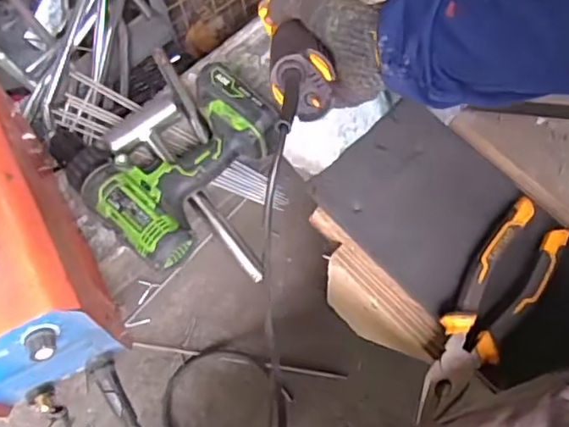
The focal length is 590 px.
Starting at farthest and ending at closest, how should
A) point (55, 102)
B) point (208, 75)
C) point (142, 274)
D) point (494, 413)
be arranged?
point (55, 102), point (142, 274), point (208, 75), point (494, 413)

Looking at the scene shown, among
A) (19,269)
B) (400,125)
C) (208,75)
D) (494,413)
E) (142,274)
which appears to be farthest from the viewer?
(142,274)

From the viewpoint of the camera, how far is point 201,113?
2.412 feet

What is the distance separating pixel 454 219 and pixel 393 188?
0.192ft

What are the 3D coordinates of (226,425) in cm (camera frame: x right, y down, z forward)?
(-7.2, 26.3, 72.7)

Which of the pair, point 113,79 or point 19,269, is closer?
point 19,269

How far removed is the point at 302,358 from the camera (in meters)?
0.761

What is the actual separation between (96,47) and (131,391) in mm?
592

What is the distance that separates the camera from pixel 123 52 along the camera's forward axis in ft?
3.394

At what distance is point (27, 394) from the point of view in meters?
0.598

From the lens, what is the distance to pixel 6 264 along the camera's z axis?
1.589 ft

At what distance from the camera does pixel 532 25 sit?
0.390m

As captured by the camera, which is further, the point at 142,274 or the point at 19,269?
the point at 142,274

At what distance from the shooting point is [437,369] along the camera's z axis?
1.513ft

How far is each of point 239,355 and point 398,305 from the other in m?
0.285

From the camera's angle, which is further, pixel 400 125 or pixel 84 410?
pixel 84 410

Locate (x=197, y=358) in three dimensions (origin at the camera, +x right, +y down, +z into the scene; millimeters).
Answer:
(-112, 187, 754)

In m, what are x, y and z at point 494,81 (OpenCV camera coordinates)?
(0.153, -0.096, 0.437)

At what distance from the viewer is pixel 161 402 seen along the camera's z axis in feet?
2.427

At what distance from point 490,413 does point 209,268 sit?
47.5 cm

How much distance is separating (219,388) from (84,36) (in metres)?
0.636

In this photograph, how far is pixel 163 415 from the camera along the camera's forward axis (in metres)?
0.732

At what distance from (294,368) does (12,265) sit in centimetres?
39.4
